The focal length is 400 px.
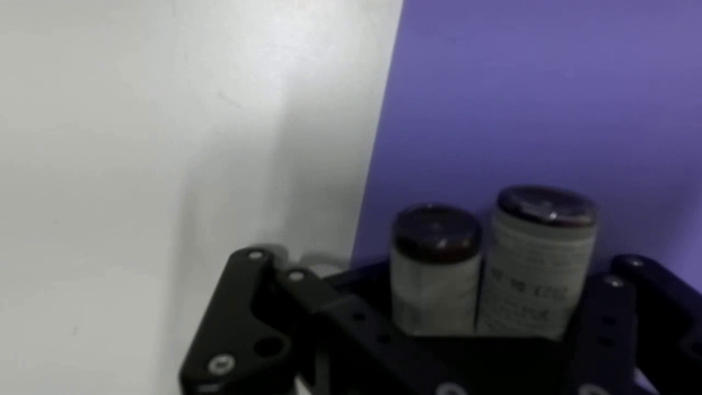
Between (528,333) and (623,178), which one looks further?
(623,178)

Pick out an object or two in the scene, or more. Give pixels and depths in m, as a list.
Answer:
- mat (532, 103): 0.132 m

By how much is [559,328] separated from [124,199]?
0.452 ft

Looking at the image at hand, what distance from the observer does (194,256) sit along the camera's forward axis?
0.474ft

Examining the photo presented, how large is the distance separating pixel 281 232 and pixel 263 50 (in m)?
0.061

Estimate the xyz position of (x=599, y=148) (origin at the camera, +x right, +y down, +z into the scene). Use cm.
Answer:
(8.3, -1.7, 13.5)

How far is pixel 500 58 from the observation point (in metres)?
0.129

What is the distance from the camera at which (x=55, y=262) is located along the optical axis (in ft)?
0.473

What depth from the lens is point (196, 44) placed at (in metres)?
0.128

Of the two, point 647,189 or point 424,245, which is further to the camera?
point 647,189

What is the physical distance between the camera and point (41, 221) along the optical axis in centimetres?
14.1

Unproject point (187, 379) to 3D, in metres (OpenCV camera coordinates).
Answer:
(-0.033, 0.036, 0.080)

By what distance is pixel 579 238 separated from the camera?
0.331 ft

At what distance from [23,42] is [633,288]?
19.8 centimetres

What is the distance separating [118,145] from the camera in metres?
0.135

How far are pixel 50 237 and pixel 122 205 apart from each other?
2.9 cm

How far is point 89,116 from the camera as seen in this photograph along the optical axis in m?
0.133

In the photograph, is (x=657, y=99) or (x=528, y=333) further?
(x=657, y=99)
